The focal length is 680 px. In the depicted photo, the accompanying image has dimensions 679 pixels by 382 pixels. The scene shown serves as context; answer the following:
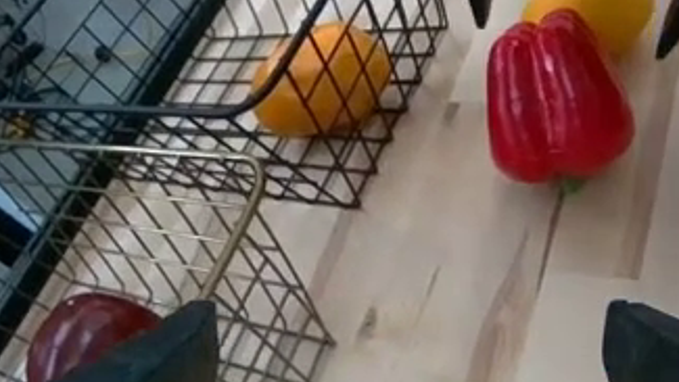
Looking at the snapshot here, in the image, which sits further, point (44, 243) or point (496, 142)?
point (44, 243)

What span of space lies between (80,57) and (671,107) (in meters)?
2.749

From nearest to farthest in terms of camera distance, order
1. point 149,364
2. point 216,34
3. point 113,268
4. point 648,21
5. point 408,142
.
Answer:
point 149,364 < point 648,21 < point 408,142 < point 113,268 < point 216,34

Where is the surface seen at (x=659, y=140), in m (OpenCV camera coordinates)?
(0.163, -0.026, 0.341)

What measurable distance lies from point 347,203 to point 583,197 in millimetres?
137

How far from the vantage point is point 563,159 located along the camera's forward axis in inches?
12.47

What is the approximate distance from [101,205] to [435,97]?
0.276 metres

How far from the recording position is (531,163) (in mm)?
324

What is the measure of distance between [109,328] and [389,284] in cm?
14.7

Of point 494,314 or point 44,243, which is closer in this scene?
point 494,314

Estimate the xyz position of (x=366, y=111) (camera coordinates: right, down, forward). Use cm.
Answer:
(1.8, -5.1, 43.7)

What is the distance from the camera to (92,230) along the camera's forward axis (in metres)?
0.519

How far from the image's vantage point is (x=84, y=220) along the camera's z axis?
52.4cm

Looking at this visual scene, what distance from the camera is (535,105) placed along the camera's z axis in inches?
12.47

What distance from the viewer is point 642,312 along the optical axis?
99 millimetres

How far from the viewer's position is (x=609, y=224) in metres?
0.326

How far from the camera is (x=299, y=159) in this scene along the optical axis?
0.455 m

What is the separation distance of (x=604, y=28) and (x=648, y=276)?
13.6 centimetres

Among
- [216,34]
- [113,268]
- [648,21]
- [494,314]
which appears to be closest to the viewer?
[494,314]

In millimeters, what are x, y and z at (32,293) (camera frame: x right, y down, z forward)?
(-227, 76, 502)

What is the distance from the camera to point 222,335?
39.2 cm

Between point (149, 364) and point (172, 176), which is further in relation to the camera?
point (172, 176)
